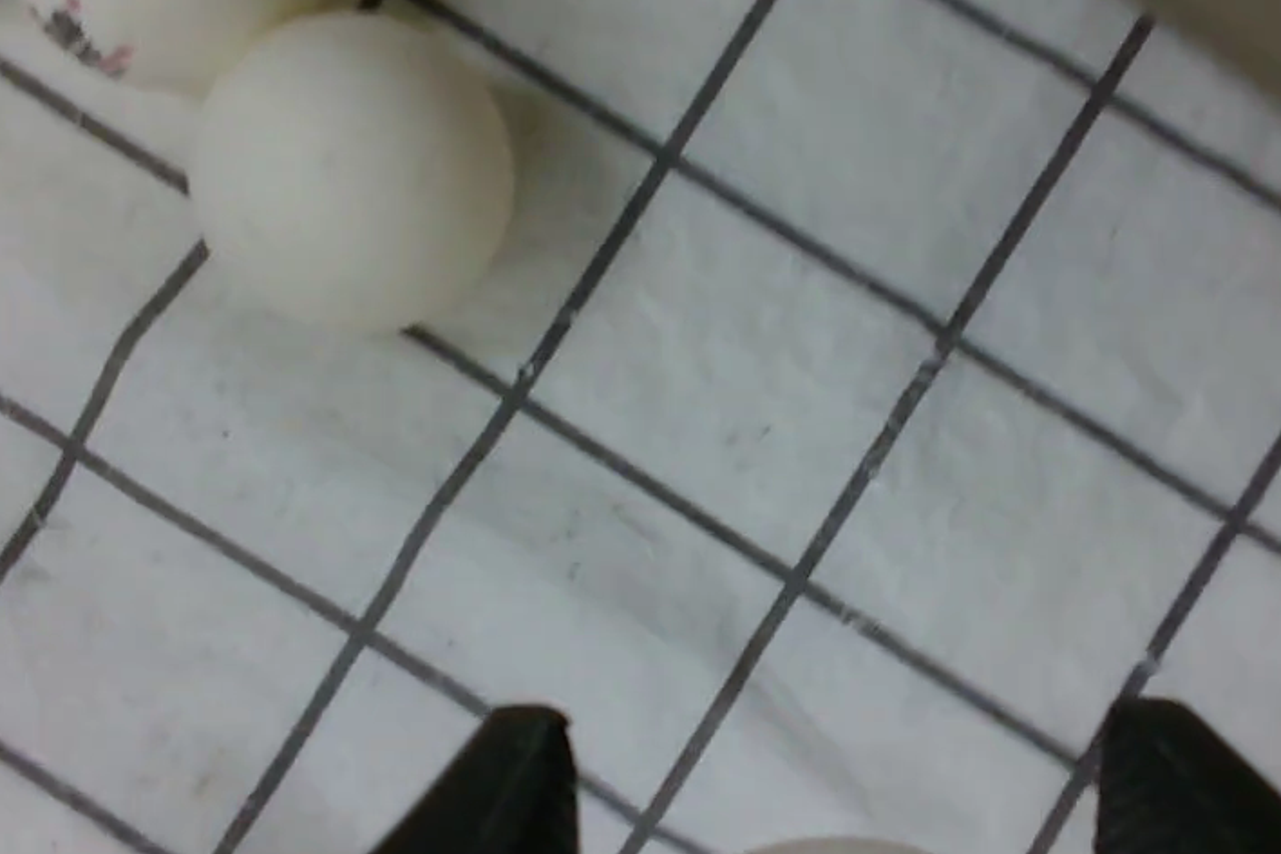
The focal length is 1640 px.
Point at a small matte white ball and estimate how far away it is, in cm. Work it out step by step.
Location: (353, 178)
Opposite edges: (240, 61), (469, 290)
Size in the image = √((469 - 240)² + (290 - 61)²) = 324 px
Physical size ≈ 3.9 cm
Depth = focal length · physical size / size in the image = 1640 · 3.9 / 324 = 19.7 cm
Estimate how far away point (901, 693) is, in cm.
22.9
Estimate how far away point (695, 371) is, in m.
0.23
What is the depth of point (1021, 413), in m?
0.23
